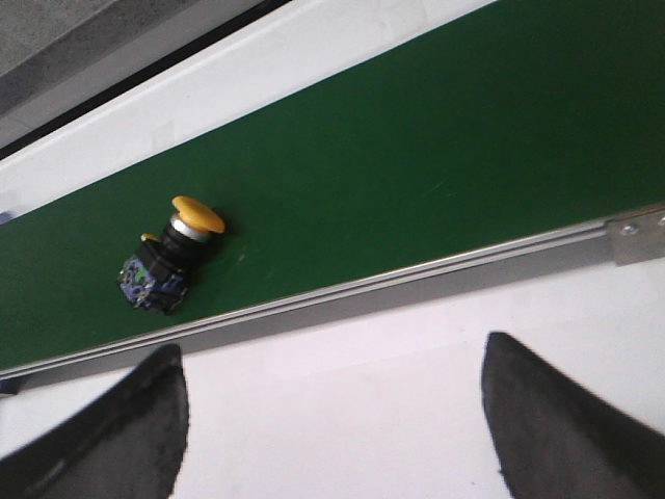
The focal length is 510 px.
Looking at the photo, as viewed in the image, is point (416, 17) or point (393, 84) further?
point (416, 17)

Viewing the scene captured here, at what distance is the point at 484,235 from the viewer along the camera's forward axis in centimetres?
26.2

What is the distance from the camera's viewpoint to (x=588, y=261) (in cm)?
29.9

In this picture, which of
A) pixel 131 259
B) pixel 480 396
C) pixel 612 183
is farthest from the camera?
pixel 131 259

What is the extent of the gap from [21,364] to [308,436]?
0.253 meters

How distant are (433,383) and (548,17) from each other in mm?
222

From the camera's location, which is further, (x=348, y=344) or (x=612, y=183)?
(x=348, y=344)

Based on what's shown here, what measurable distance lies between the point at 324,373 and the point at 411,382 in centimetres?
6.4

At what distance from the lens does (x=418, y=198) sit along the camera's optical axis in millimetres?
288

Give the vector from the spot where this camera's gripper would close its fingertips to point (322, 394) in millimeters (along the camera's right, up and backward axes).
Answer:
(-8, -76, -238)

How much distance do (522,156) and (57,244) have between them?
392 millimetres

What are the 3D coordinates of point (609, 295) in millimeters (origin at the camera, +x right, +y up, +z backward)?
(156, -33, -288)

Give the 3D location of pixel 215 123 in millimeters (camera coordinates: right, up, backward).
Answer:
(-110, 111, -498)

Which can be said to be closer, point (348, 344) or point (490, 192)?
point (490, 192)

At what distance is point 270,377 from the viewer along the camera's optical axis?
0.379 meters

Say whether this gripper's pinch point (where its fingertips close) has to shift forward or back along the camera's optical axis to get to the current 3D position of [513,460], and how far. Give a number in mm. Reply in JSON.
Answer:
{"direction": "back", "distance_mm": 18}

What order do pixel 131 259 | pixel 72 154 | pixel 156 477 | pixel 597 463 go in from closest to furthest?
pixel 597 463, pixel 156 477, pixel 131 259, pixel 72 154

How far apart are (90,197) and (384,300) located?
0.278 meters

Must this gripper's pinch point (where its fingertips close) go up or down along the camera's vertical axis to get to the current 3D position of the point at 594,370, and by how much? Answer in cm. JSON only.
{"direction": "down", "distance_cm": 4.0}

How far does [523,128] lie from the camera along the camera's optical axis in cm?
27.1

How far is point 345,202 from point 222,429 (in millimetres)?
202

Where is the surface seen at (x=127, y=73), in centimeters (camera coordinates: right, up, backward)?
(-23.3, 18.9, -59.6)

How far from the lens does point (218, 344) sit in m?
0.412

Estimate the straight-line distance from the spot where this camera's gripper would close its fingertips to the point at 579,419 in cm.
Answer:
5.2

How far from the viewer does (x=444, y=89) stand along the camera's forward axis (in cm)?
30.2

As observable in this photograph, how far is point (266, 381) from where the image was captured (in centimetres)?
38.0

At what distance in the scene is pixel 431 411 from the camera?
12.40 inches
